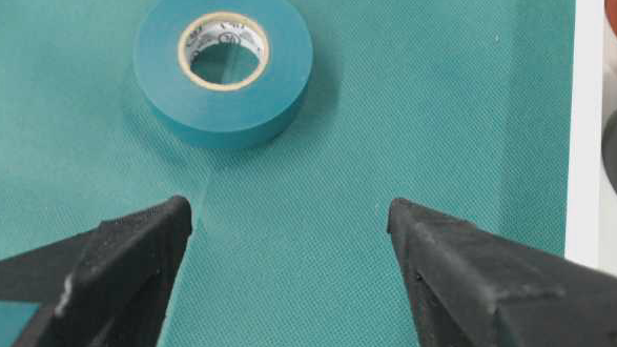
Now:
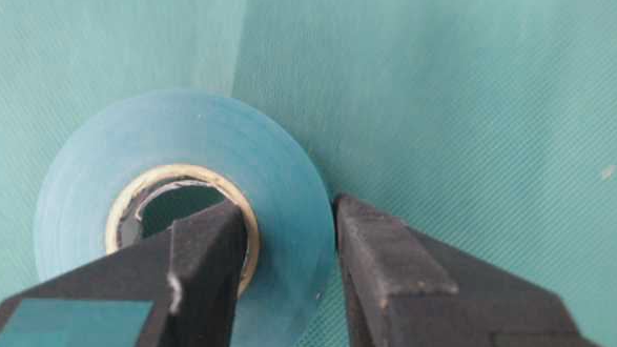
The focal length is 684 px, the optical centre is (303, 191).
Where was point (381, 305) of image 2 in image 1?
on the gripper
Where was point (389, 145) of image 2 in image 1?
[357, 13]
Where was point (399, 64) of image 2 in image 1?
out of view
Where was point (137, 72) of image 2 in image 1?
out of view
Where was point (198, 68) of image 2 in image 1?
out of view
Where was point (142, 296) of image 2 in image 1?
on the gripper
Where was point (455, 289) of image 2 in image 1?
on the gripper
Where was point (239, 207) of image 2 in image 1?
moved
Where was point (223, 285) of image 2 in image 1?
on the gripper
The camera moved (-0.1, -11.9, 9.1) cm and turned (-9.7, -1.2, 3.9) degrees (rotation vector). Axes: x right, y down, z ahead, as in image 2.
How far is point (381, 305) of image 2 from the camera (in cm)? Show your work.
Match in image 1: it moves with the camera, so can't triangulate
Depth by eye ~ 10.1 cm
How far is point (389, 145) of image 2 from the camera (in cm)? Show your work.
Match in image 1: (357, 13)
Lens distortion: small
With the camera's turn undone = (357, 13) rotated by (9.7, 1.2, -3.9) degrees = (358, -122)
Parallax in y = -122 - 145 = -267 px
Pixels from centre = -122 - 191 = -313 px
Depth = (focal length * move down - pixels from centre * move ahead) / parallax = (684 * (-11.9) - (-313) * 9.1) / (-267) = (-8139.6 - (-2848.3)) / (-267) = -5291.3 / (-267) = 19.8 cm
